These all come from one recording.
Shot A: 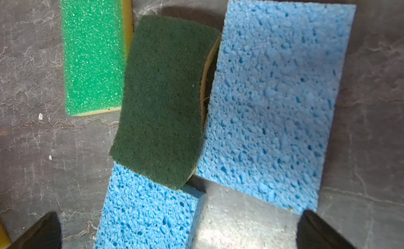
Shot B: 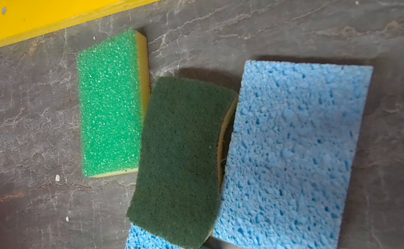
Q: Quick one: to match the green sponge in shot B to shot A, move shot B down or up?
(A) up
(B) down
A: (A) up
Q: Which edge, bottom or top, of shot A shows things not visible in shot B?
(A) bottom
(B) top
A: (A) bottom
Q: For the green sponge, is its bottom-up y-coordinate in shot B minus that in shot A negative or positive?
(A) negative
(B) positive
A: (A) negative
